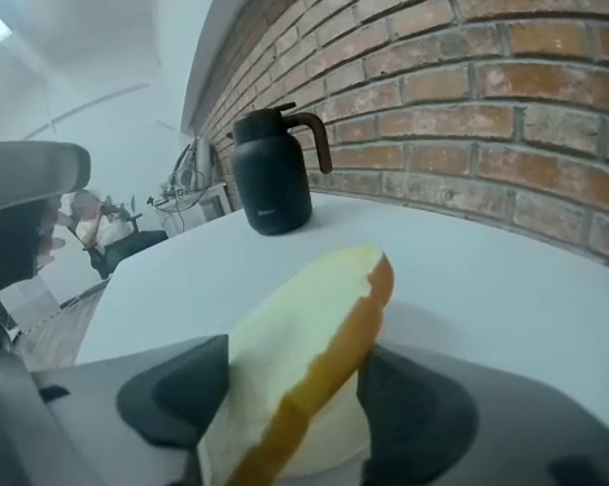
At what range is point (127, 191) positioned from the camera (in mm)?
1655

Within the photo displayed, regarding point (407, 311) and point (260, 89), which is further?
point (260, 89)

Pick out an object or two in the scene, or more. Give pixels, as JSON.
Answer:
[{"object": "plate", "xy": [322, 448]}]

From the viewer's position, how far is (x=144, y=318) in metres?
0.215

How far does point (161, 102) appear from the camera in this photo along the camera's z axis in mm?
1604

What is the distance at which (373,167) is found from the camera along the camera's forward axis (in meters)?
0.404

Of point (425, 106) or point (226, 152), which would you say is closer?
point (425, 106)

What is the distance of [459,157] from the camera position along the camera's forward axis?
255 millimetres

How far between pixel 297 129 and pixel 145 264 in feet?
1.784

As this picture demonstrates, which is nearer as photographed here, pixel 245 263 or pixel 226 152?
pixel 245 263

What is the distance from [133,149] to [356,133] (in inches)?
94.19

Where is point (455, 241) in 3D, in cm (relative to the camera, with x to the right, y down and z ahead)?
(21.4, -0.3, 24.4)

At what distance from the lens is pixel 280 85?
0.511 metres

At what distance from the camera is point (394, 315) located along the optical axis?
16.8 cm

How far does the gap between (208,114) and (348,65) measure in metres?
1.275

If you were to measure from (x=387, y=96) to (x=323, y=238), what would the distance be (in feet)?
0.952

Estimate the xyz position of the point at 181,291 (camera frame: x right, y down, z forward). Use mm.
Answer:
(-183, 73, 259)

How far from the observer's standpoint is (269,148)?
0.294m
